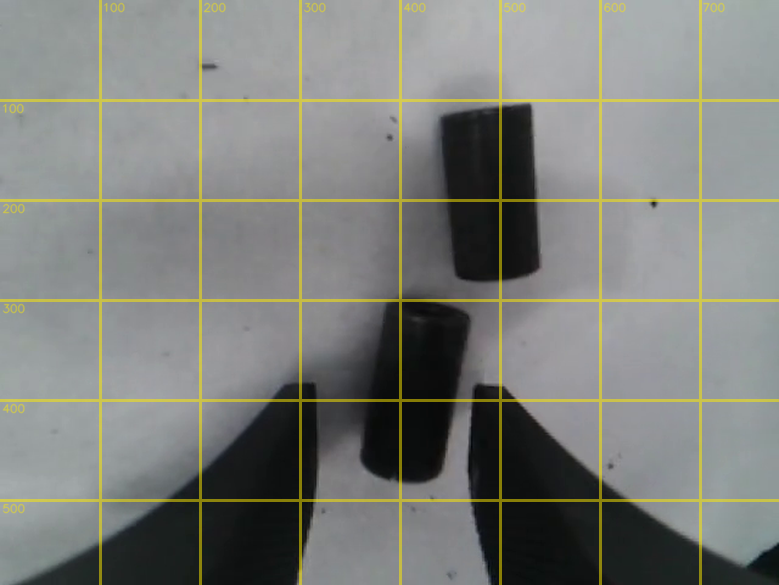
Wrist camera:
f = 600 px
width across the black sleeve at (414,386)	17 mm
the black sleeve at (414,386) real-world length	37 mm
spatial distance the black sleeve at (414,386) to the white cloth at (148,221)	59 mm
